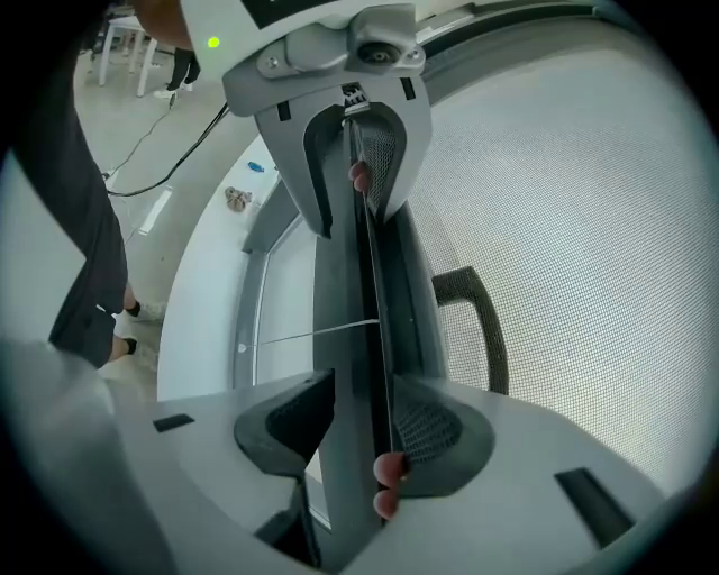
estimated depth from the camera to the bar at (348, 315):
5 inches
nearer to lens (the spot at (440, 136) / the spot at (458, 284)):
the spot at (458, 284)
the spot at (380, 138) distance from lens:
4 inches
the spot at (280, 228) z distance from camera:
24 inches
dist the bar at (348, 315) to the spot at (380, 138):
5 inches
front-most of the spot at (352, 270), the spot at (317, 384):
the spot at (317, 384)
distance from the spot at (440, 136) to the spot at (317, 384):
15 inches
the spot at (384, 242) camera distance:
5 inches
